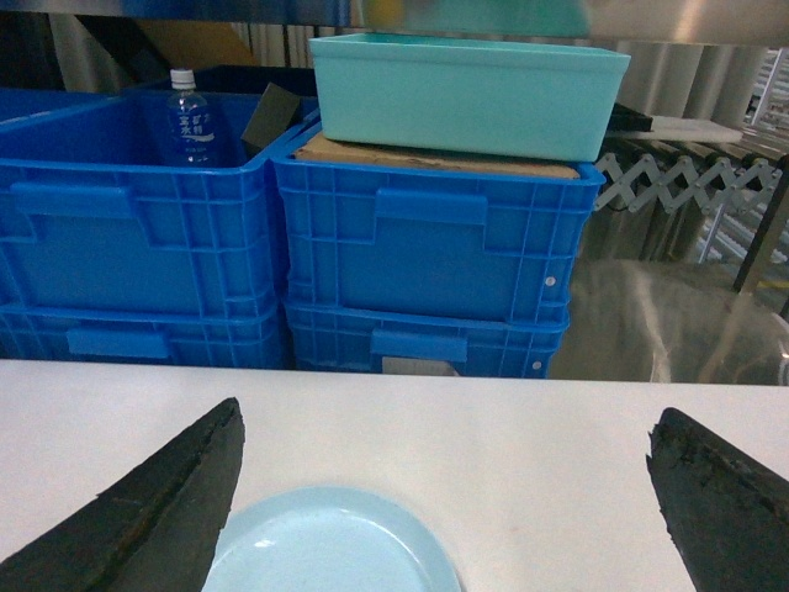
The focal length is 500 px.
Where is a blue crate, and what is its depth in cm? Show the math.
Position in the image: (437, 243)
Edges: (289, 237), (578, 244)
Apparent size = sqrt((578 - 289)^2 + (244 - 237)^2) = 289 px
Physical size: about 28.8 cm
Distance = focal length * physical size / apparent size = 500 * 28.8 / 289 = 49.8 cm
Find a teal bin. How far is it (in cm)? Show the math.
Position in the image: (466, 95)
Edges: (319, 85), (611, 106)
Apparent size = sqrt((611 - 319)^2 + (106 - 85)^2) = 293 px
Physical size: about 29.6 cm
Distance = focal length * physical size / apparent size = 500 * 29.6 / 293 = 50.5 cm
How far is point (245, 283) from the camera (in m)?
0.491
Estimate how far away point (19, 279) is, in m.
0.492
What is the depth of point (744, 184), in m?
1.405
